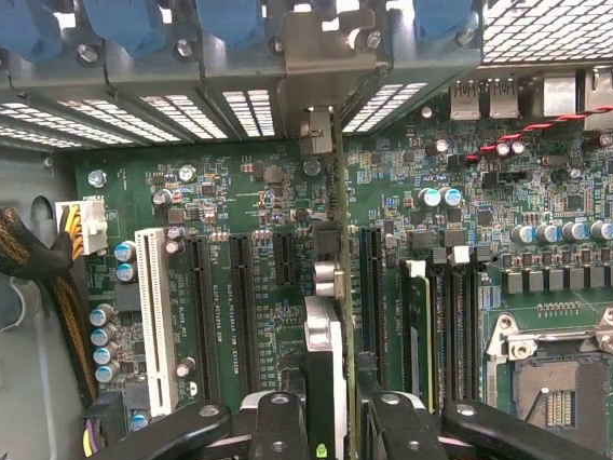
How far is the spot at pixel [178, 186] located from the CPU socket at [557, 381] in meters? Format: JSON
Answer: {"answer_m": 0.212}
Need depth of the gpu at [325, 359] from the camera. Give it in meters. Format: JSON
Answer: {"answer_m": 0.132}
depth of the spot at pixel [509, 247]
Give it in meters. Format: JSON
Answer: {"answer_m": 0.209}
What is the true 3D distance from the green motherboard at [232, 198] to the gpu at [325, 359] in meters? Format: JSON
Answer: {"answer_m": 0.097}
